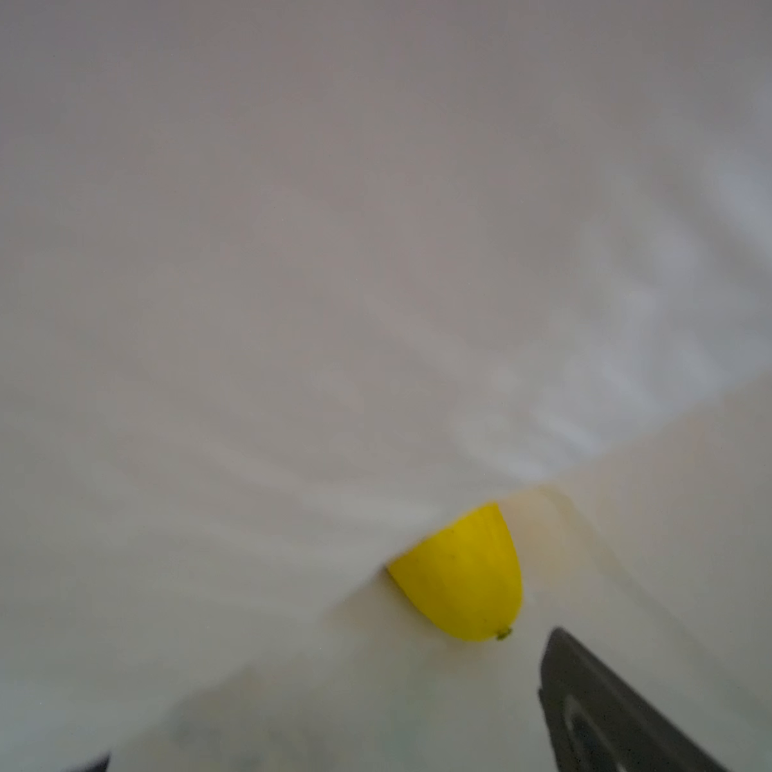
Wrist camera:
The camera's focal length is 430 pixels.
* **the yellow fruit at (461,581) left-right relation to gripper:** Right.
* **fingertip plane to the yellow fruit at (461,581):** 6 cm.
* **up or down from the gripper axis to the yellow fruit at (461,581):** Down.
